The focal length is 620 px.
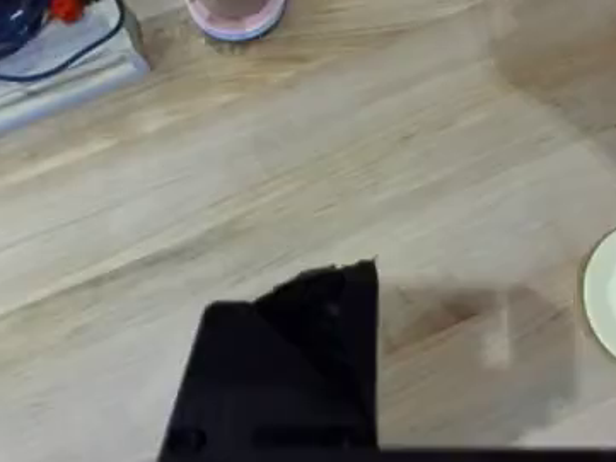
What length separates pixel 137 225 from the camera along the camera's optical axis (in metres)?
0.487

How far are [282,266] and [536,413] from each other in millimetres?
213

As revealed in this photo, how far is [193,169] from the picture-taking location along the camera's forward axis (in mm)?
491

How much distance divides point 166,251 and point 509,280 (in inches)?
10.14

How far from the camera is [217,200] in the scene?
0.484 m

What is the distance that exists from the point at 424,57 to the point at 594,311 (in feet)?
0.775

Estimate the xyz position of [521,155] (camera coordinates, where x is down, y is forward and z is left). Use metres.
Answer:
(-0.058, 0.466, -0.165)

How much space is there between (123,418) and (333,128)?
0.861 ft

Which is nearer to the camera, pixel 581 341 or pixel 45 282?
pixel 581 341

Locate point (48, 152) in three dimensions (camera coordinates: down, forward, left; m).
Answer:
(-0.061, 0.506, 0.198)

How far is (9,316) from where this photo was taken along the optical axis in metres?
0.483

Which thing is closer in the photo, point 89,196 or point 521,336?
point 521,336

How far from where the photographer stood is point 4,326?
482 mm

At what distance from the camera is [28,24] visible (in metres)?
0.468

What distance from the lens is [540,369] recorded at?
43.5 centimetres

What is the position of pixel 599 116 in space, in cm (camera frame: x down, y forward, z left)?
(-9.0, 46.6, -22.9)

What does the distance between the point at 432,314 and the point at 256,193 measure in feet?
0.530

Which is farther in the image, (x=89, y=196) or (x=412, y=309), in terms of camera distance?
(x=89, y=196)

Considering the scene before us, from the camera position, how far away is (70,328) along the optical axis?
1.563 ft

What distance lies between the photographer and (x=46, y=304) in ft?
1.581

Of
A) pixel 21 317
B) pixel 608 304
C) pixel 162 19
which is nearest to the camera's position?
pixel 608 304

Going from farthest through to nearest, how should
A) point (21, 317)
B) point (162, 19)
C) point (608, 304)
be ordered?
1. point (162, 19)
2. point (21, 317)
3. point (608, 304)

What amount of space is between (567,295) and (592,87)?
0.550 ft
